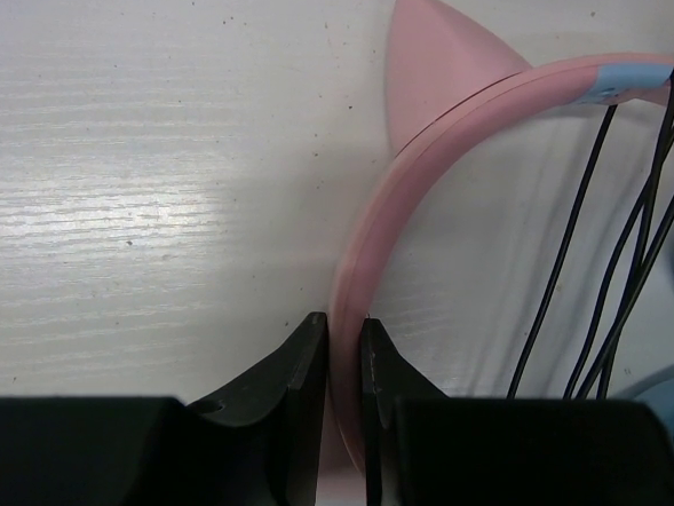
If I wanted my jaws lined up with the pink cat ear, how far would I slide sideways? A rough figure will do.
right by 3 cm
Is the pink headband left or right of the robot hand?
right
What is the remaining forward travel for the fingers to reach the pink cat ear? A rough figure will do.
around 5 cm
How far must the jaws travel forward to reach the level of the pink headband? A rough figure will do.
around 4 cm
